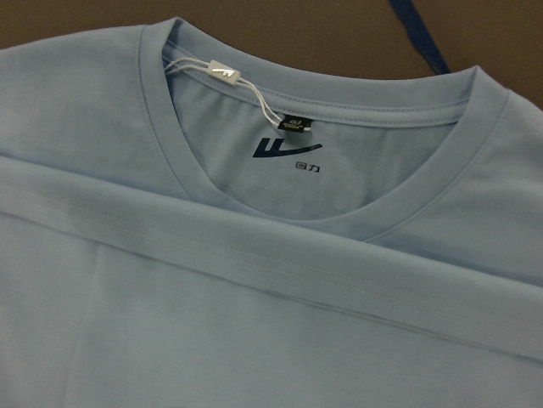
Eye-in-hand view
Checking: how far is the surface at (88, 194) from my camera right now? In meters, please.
0.240 meters
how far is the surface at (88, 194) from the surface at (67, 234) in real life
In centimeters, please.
3.0 centimeters
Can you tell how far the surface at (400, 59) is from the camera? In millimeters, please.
206 millimeters
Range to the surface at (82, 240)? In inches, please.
9.6 inches
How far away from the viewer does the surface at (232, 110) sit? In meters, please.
0.224 meters
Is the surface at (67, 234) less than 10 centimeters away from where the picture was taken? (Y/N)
N
